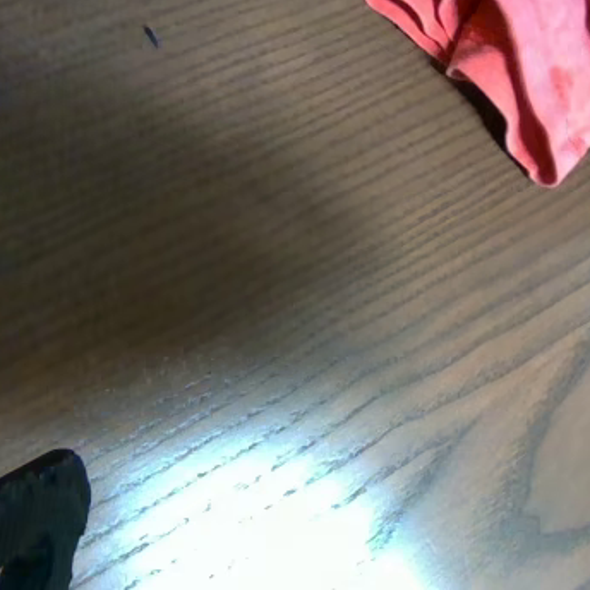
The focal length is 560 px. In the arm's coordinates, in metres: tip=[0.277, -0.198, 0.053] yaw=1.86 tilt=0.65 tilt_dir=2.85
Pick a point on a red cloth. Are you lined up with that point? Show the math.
Red cloth: at (559, 52)
Where the gripper would land if lowered vertically: (260, 418)
Error right in the image ≈ 0.084 m
Error up in the image ≈ 0.110 m
Image right, in the arm's axes = (cos(yaw), sin(yaw)) = (cos(1.86), sin(1.86)) = (-0.285, 0.958)
Image up, in the arm's axes = (-sin(yaw), cos(yaw)) = (-0.958, -0.285)
Move = error right × image right + error up × image up = 0.084 × (-0.285, 0.958) + 0.110 × (-0.958, -0.285) = (-0.129, 0.049) m
Goal = tip + move = (0.277, -0.198) + (-0.129, 0.049) = (0.148, -0.149) m
Length of the move = √((-0.129)² + 0.049²) = 0.138 m
Lined up (within 0.02 m)? 0.138 ≥ 0.02, so no
